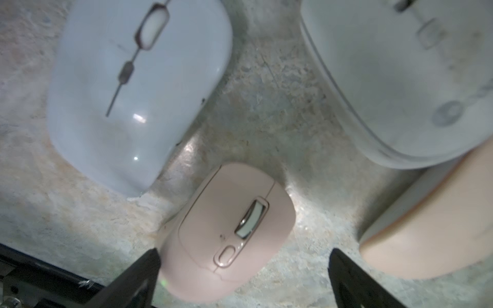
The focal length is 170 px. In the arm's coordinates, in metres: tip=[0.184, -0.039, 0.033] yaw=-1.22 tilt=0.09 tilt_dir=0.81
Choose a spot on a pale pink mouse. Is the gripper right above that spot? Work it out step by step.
Pale pink mouse: at (226, 234)
Spot straight below the gripper: (243, 254)
Error right in the picture ≈ -0.009 m
Error up in the picture ≈ 0.014 m
Picture right, in the arm's axes = (cos(yaw), sin(yaw)) = (cos(-1.22), sin(-1.22)) = (0.344, -0.939)
Picture up, in the arm's axes = (-sin(yaw), cos(yaw)) = (0.939, 0.344)
Move = error right · picture right + error up · picture up = -0.009 · (0.344, -0.939) + 0.014 · (0.939, 0.344) = (0.010, 0.013) m
Goal = tip + move = (0.184, -0.039) + (0.010, 0.013) = (0.194, -0.026) m
Length of the move = √(0.010² + 0.013²) = 0.016 m
Lined up (within 0.02 m)? 0.016 < 0.02, so yes
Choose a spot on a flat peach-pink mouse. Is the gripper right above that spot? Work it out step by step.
Flat peach-pink mouse: at (427, 226)
Spot straight below the gripper: (243, 254)
Error right in the picture ≈ 0.100 m
Error up in the picture ≈ 0.014 m
Picture right, in the arm's axes = (cos(yaw), sin(yaw)) = (cos(-1.22), sin(-1.22)) = (0.344, -0.939)
Picture up, in the arm's axes = (-sin(yaw), cos(yaw)) = (0.939, 0.344)
Move = error right · picture right + error up · picture up = 0.100 · (0.344, -0.939) + 0.014 · (0.939, 0.344) = (0.048, -0.089) m
Goal = tip + move = (0.184, -0.039) + (0.048, -0.089) = (0.232, -0.128) m
Length of the move = √(0.048² + (-0.089)²) = 0.101 m
Lined up (within 0.02 m)? 0.101 ≥ 0.02, so no
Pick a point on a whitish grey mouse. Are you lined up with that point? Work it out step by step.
Whitish grey mouse: at (400, 79)
Spot straight below the gripper: (243, 254)
Error right in the picture ≈ 0.056 m
Error up in the picture ≈ 0.083 m
Picture right, in the arm's axes = (cos(yaw), sin(yaw)) = (cos(-1.22), sin(-1.22)) = (0.344, -0.939)
Picture up, in the arm's axes = (-sin(yaw), cos(yaw)) = (0.939, 0.344)
Move = error right · picture right + error up · picture up = 0.056 · (0.344, -0.939) + 0.083 · (0.939, 0.344) = (0.097, -0.024) m
Goal = tip + move = (0.184, -0.039) + (0.097, -0.024) = (0.281, -0.063) m
Length of the move = √(0.097² + (-0.024)²) = 0.100 m
Lined up (within 0.02 m)? 0.100 ≥ 0.02, so no
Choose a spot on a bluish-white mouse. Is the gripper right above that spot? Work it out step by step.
Bluish-white mouse: at (139, 88)
Spot straight below the gripper: (243, 254)
Error right in the picture ≈ -0.042 m
Error up in the picture ≈ 0.080 m
Picture right, in the arm's axes = (cos(yaw), sin(yaw)) = (cos(-1.22), sin(-1.22)) = (0.344, -0.939)
Picture up, in the arm's axes = (-sin(yaw), cos(yaw)) = (0.939, 0.344)
Move = error right · picture right + error up · picture up = -0.042 · (0.344, -0.939) + 0.080 · (0.939, 0.344) = (0.061, 0.067) m
Goal = tip + move = (0.184, -0.039) + (0.061, 0.067) = (0.245, 0.028) m
Length of the move = √(0.061² + 0.067²) = 0.091 m
Lined up (within 0.02 m)? 0.091 ≥ 0.02, so no
